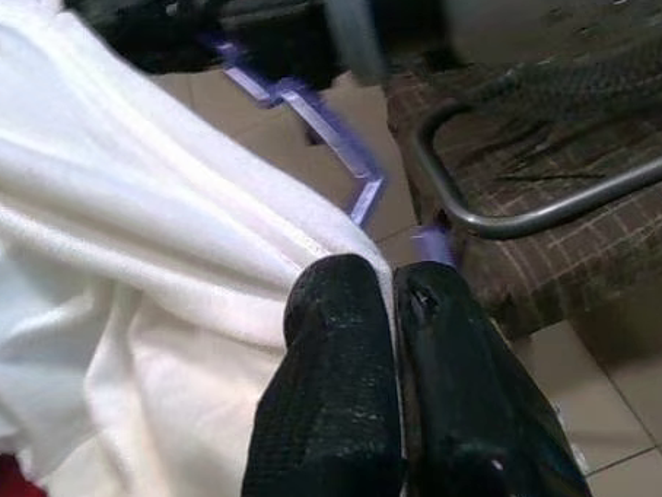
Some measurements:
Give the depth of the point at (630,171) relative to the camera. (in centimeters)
65.3 cm.
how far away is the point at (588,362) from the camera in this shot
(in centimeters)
95.3 cm.
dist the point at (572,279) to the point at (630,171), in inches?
5.4 in.
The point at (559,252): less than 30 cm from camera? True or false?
False.
